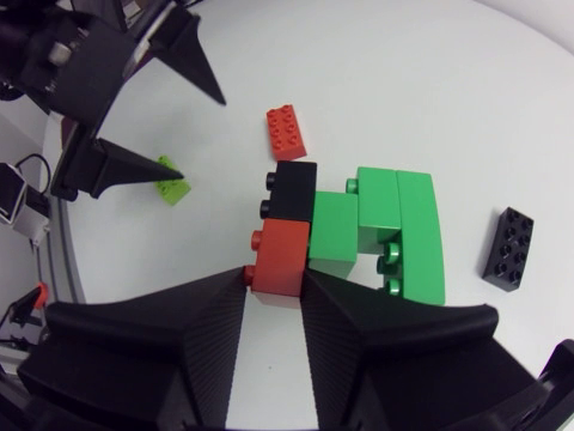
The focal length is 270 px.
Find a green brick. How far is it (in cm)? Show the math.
Location: (333, 241)
Endpoints: (311, 232), (357, 236)
Apparent size = sqrt((357 - 311)^2 + (236 - 232)^2) = 46 px
Real size: about 1.8 cm
Distance = focal length * real size / apparent size = 270 * 1.8 / 46 = 10.6 cm
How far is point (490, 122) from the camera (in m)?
0.223
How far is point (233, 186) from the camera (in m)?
0.287
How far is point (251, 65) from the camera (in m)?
0.390
